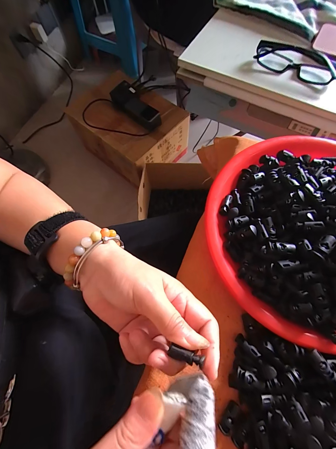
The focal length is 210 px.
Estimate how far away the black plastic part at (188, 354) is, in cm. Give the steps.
Endpoints: (168, 349), (204, 362)
Physical span: about 2.8 cm
Span in pixels = sqrt((204 - 168)^2 + (362 - 349)^2) = 38 px
Depth = focal length * physical span / span in pixels = 210 * 2.8 / 38 = 15.5 cm
